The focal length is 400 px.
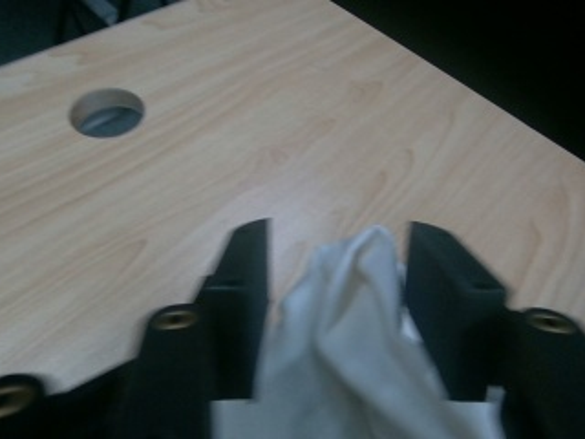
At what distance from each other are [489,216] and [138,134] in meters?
0.246

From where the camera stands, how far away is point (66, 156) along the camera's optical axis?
0.838 ft

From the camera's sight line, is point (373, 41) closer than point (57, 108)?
No

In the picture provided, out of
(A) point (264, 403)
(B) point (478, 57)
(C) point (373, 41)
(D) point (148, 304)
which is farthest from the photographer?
(B) point (478, 57)

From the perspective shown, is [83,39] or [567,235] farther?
[83,39]

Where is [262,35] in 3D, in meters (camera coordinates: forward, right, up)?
(0.349, -0.027, 0.162)

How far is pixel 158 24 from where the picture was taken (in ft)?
1.121

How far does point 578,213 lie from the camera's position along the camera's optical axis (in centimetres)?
28.0

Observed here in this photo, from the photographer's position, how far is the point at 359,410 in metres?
0.186

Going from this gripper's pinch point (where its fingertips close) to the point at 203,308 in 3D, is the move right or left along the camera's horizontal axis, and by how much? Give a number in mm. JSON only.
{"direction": "left", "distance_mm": 28}

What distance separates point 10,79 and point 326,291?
270 millimetres

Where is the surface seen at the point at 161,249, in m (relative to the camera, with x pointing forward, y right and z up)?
(0.227, -0.074, -0.017)

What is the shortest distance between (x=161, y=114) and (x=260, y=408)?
0.207 metres

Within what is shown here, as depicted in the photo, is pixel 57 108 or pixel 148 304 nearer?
pixel 148 304

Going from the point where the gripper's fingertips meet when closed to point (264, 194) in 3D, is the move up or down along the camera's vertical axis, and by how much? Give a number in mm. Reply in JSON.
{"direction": "up", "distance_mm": 23}

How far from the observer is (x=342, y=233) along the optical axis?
9.74 inches

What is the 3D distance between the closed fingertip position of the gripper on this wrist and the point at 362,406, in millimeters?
112

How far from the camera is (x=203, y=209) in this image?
245 millimetres

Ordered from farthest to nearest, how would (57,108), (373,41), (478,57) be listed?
(478,57) → (373,41) → (57,108)

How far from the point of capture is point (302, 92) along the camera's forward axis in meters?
0.315

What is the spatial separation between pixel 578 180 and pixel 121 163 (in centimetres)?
33.2

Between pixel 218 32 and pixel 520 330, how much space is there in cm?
35.0

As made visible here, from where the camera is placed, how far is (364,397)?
0.613 feet

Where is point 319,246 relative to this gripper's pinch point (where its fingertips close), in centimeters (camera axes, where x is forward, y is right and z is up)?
(12.7, 0.4, -0.8)

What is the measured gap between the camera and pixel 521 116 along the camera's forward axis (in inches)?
14.23

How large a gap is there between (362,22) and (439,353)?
373mm

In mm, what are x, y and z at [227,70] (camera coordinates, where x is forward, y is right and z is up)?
(319, -52, 119)
